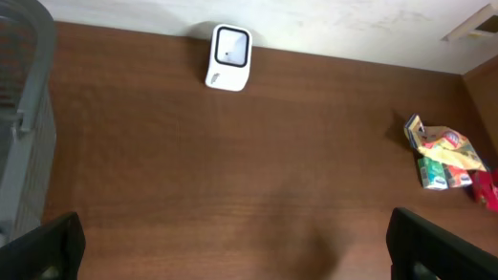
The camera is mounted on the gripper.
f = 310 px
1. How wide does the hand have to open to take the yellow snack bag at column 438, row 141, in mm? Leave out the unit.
90
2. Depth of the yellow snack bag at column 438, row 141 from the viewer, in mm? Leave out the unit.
753
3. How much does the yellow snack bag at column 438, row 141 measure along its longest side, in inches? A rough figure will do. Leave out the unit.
8
